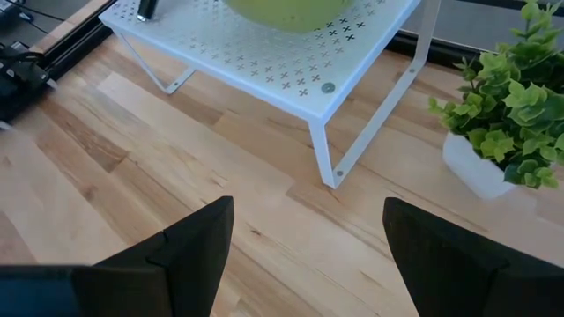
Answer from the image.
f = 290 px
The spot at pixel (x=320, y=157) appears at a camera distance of 0.255 meters.
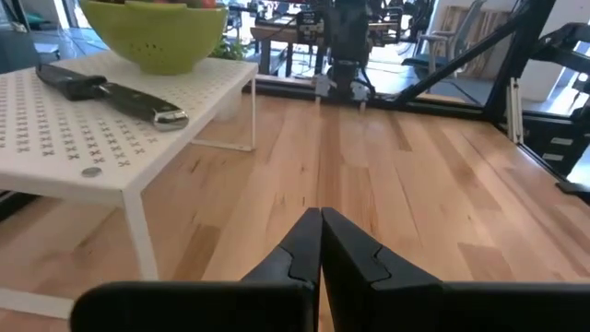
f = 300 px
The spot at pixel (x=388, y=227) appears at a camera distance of 0.354 meters.
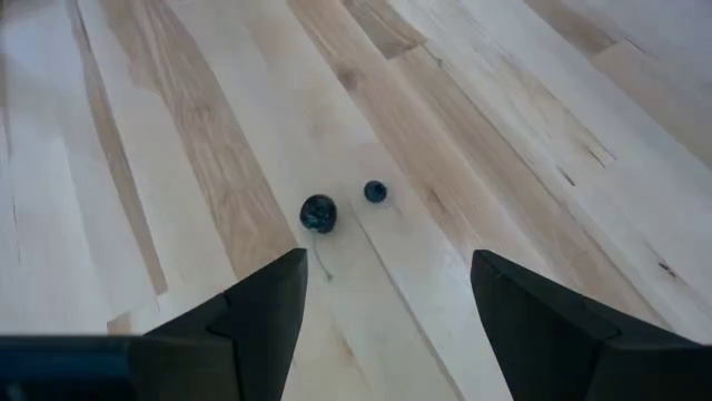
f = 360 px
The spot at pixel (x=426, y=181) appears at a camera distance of 0.252 meters.
